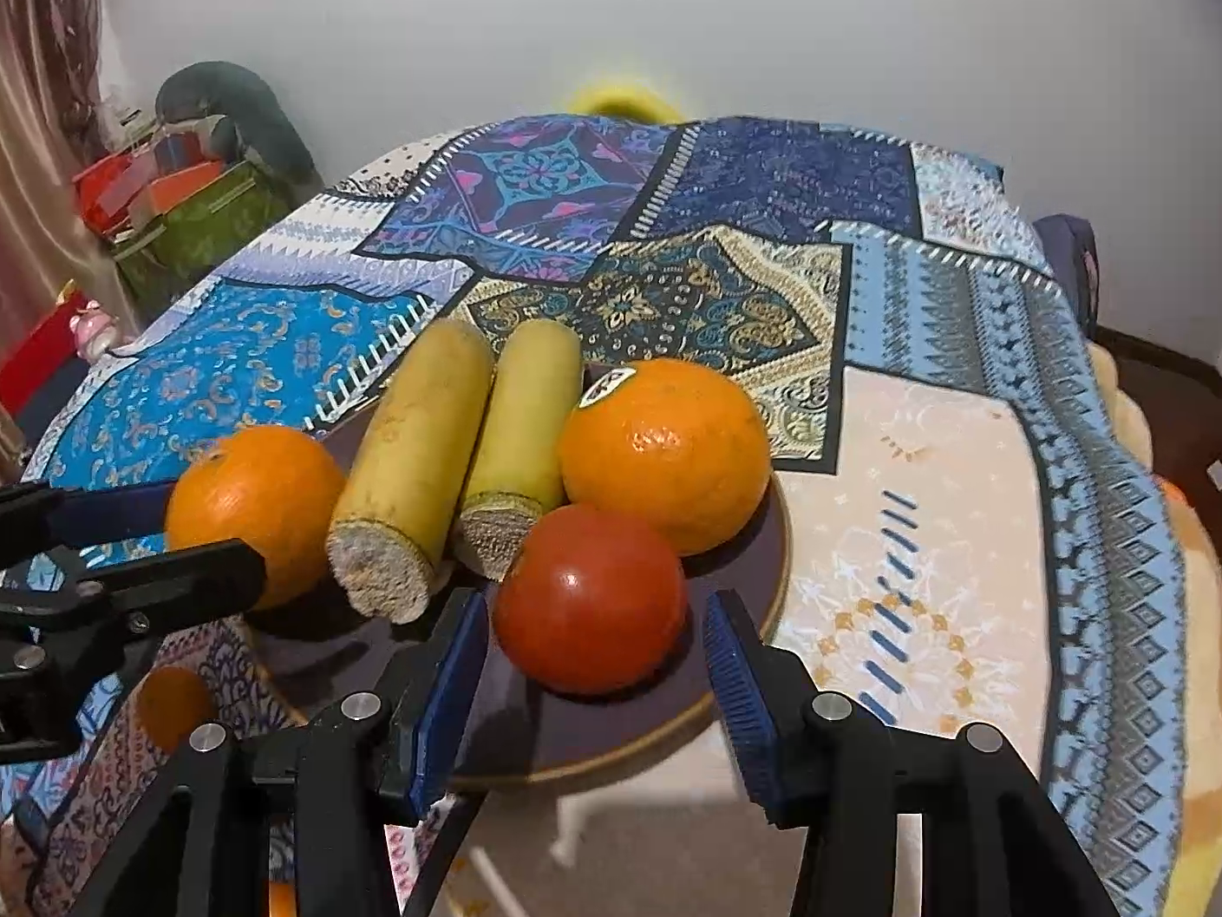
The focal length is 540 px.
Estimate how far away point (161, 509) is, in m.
0.14
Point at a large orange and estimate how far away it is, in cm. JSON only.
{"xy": [256, 499], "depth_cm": 12.7}
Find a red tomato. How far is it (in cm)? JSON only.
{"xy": [590, 598], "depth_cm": 11.7}
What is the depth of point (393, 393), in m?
0.17
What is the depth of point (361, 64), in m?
0.96
